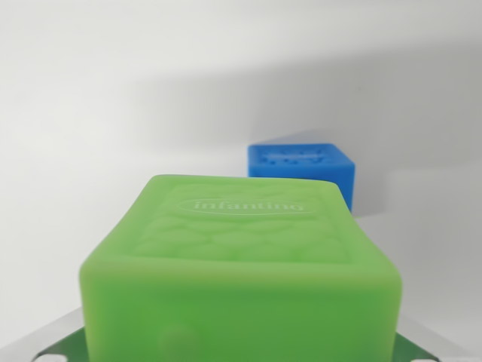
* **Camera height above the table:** 23.6 cm.
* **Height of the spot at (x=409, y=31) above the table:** 0.0 cm.
